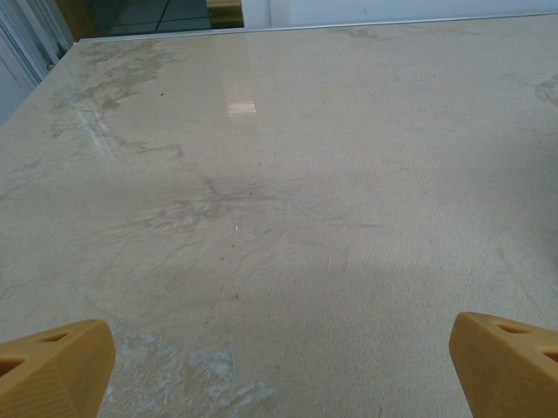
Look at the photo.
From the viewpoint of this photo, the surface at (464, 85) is 0.28 m away.
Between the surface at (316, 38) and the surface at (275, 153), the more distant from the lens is the surface at (316, 38).
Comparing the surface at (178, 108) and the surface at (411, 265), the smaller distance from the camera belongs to the surface at (411, 265).
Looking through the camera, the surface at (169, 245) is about 0.20 m away.
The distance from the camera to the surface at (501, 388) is 0.07 m.
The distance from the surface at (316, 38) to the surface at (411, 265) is 0.27 m.
